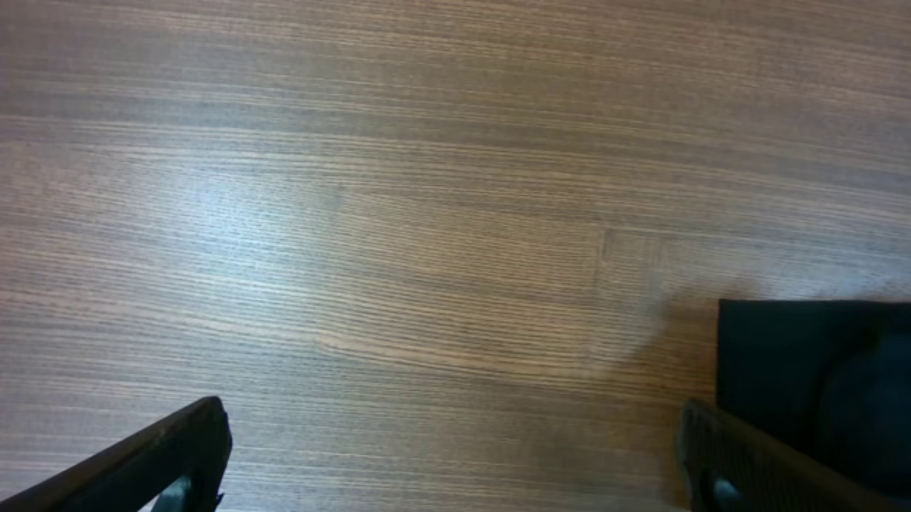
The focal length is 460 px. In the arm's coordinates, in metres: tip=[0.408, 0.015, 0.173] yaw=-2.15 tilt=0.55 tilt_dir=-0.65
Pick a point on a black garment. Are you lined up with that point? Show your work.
Black garment: pixel (814, 356)
Spot straight below the gripper: (440, 340)
Gap right in the image ≈ 0.224 m
Gap up in the image ≈ -0.006 m
Image right, in the arm's axes = (cos(yaw), sin(yaw)) = (cos(-2.15), sin(-2.15)) = (-0.547, -0.837)
Image up, in the arm's axes = (-sin(yaw), cos(yaw)) = (0.837, -0.547)
Move = gap right × image right + gap up × image up = 0.224 × (-0.547, -0.837) + (-0.006) × (0.837, -0.547) = (-0.128, -0.184) m
Target = tip + move = (0.408, 0.015) + (-0.128, -0.184) = (0.280, -0.169) m
Length of the move = √((-0.128)² + (-0.184)²) = 0.224 m
Lined up (within 0.02 m)? 0.224 ≥ 0.02, so no
